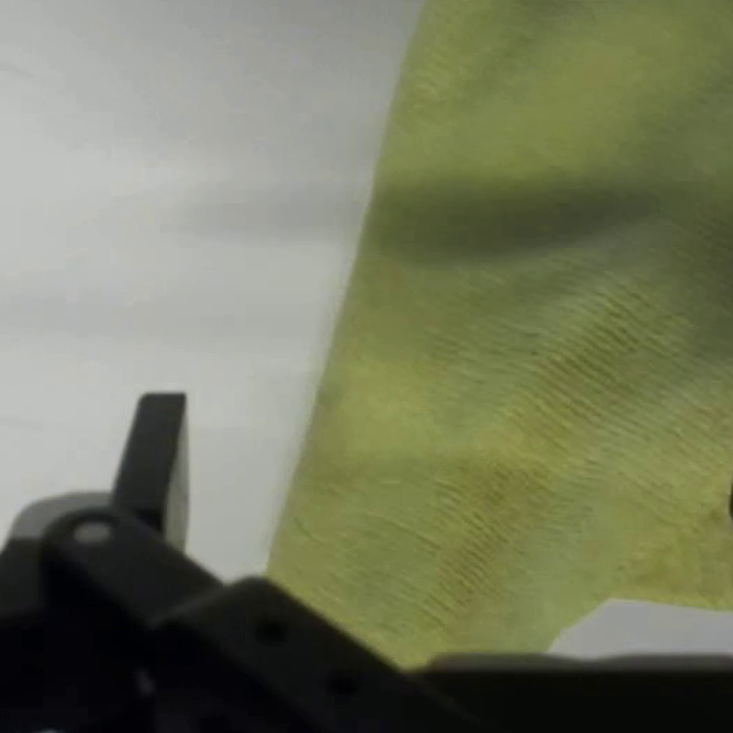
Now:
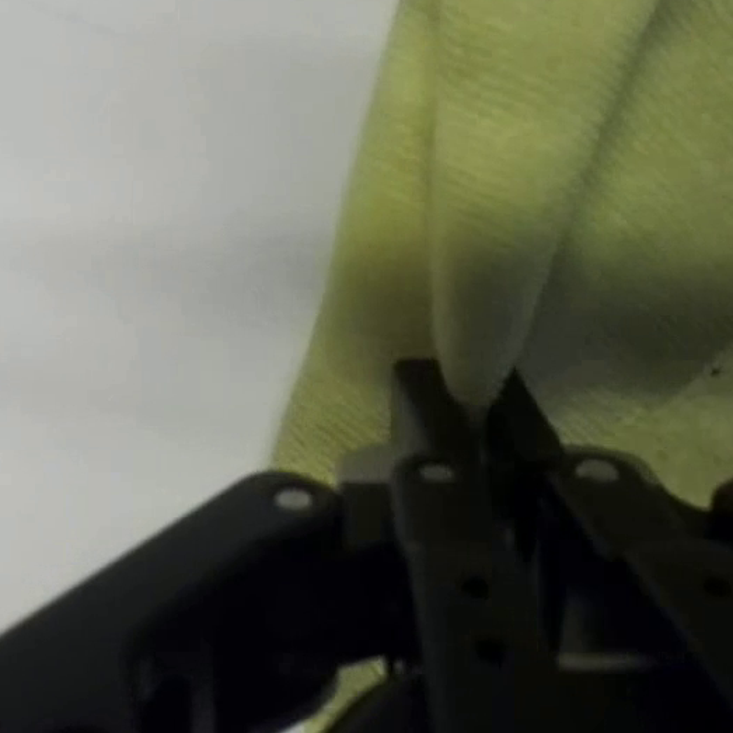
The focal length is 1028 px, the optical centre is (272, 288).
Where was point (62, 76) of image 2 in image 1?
[159, 166]
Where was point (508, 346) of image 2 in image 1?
moved
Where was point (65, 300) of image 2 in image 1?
[182, 357]
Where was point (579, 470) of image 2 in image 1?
on the gripper
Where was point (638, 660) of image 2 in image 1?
on the gripper
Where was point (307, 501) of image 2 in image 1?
on the gripper
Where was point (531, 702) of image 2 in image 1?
on the gripper
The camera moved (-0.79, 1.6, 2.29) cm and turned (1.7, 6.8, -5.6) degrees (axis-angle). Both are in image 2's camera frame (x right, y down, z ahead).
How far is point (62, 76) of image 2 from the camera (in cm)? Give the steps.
Match in image 1: (159, 166)
Lens distortion: small
Without the rotation = (159, 166) rotated by (-1.7, -6.8, 5.6) degrees = (45, 178)
Disparity in y = 178 - 76 = 102 px
Pixels from centre = 178 - 288 = -110 px
Depth = (focal length * move down - pixels from centre * move ahead) / disparity = (1028 * 1.6 - (-110) * 2.29) / 102 = (1644.8 - (-251.9)) / 102 = 1896.7 / 102 = 18.6 cm
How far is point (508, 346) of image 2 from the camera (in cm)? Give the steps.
Match in image 1: it moved, so can't triangulate
Depth by eye ~ 16.7 cm
